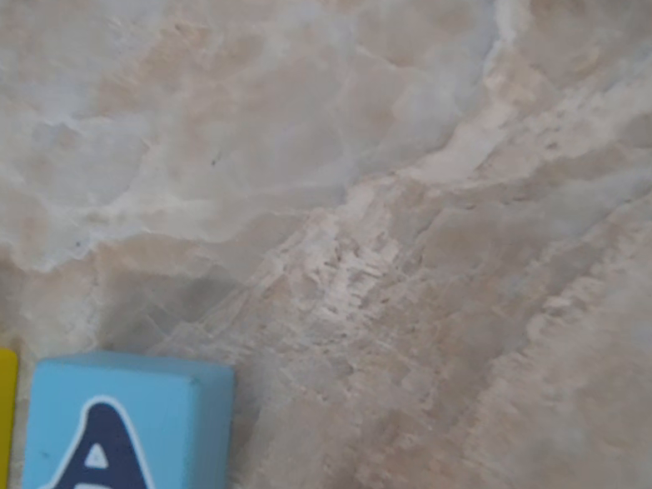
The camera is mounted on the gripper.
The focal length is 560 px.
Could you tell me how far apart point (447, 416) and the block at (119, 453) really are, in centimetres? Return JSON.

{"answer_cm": 5.9}

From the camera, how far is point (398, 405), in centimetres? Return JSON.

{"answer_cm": 10.8}

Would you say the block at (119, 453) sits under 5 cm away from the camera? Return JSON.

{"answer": false}

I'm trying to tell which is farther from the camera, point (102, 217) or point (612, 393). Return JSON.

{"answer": "point (102, 217)"}

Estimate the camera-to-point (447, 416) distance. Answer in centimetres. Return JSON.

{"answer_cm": 10.6}

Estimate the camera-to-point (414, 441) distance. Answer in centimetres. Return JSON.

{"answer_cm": 10.7}

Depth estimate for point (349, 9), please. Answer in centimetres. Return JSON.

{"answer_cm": 11.6}

